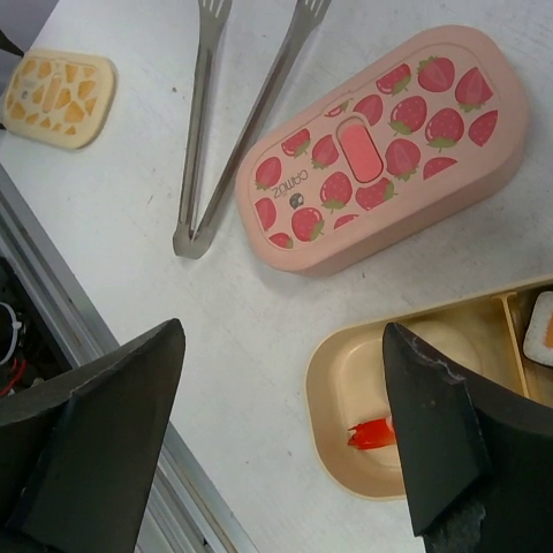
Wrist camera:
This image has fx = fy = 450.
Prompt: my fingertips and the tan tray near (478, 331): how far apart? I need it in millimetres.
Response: Measured from the fingertips, the tan tray near (478, 331) is 172mm away.

